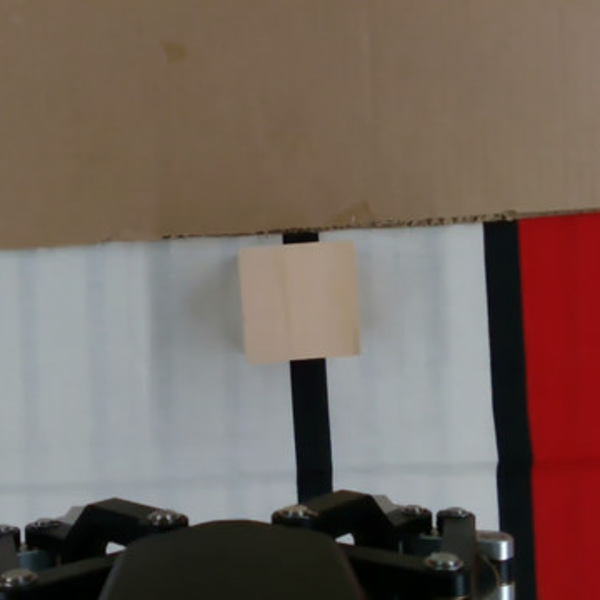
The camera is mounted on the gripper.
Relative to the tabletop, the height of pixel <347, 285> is 5 cm.
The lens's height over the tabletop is 44 cm.
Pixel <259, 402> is 0 cm above the tabletop.
